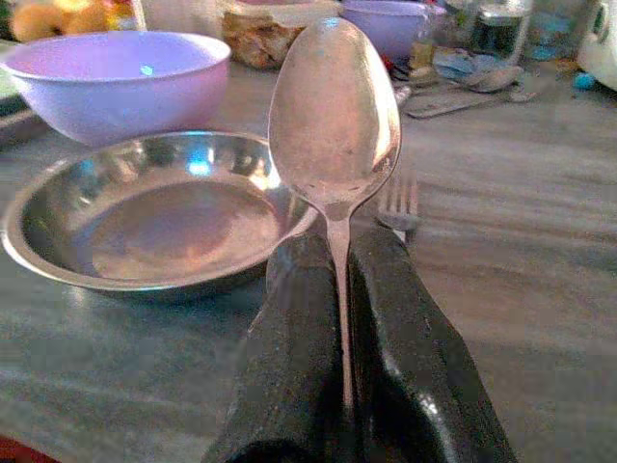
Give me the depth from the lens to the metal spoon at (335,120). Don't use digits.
thirteen centimetres
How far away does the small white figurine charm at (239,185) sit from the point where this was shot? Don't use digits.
small white figurine charm not visible
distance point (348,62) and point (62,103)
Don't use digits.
nineteen centimetres
